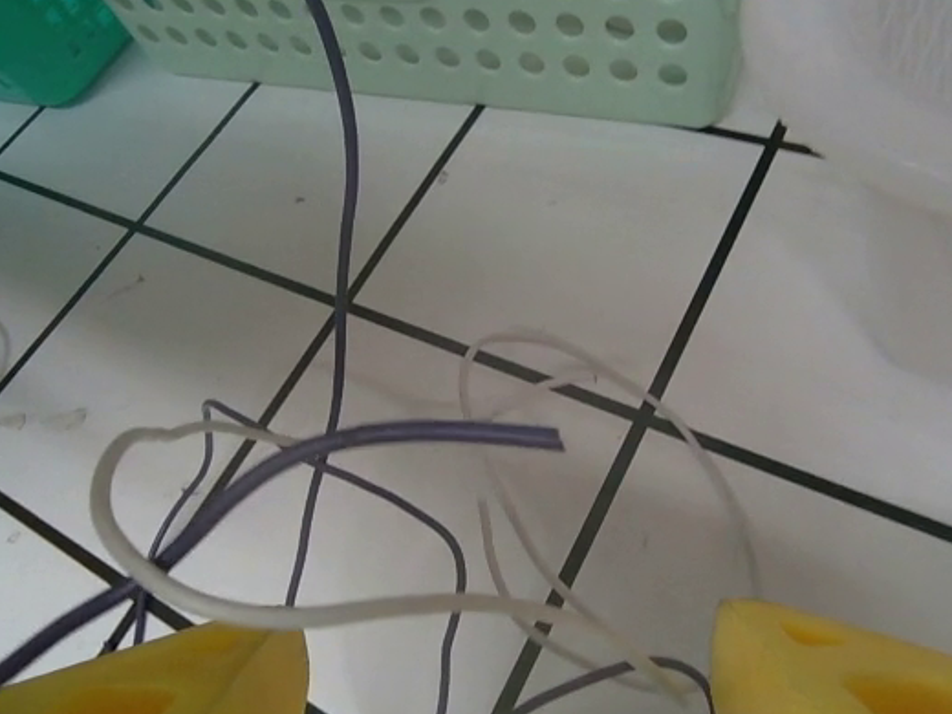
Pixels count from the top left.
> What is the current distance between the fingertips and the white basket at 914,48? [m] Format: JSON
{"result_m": 0.147}
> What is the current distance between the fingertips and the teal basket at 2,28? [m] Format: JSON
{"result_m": 0.305}
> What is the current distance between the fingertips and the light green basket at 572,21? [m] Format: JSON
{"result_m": 0.176}
